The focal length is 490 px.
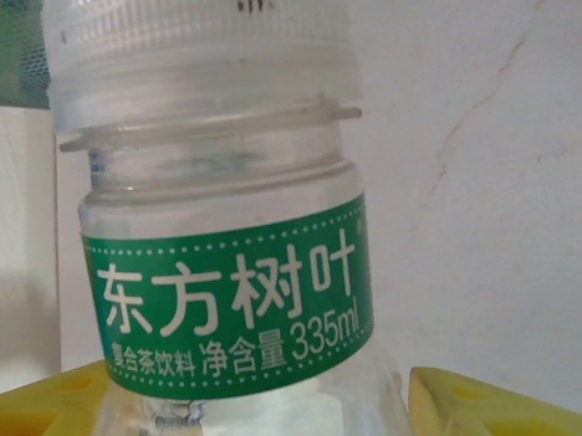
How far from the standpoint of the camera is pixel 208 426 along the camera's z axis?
0.234 feet

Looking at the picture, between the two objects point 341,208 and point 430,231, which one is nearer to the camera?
point 341,208

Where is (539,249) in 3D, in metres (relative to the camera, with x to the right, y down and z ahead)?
(0.103, 0.013, 0.207)

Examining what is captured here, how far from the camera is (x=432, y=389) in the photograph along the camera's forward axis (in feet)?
0.273

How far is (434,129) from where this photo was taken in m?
0.242

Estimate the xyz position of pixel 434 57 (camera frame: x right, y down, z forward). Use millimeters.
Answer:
(71, -79, 243)

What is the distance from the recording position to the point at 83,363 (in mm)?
558

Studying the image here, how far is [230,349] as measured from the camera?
0.065 metres

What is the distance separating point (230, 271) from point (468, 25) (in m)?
0.213

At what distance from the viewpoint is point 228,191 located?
6.4cm

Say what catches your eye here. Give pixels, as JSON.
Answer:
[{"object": "clear plastic bottle", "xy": [235, 290]}]

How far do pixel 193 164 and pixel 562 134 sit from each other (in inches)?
7.30

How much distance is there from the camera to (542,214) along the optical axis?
20.6 centimetres

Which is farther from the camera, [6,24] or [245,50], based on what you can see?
[6,24]

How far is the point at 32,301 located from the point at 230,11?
70.8 cm

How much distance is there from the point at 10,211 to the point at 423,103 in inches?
24.00

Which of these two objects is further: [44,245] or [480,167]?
[44,245]

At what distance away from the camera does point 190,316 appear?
0.208ft
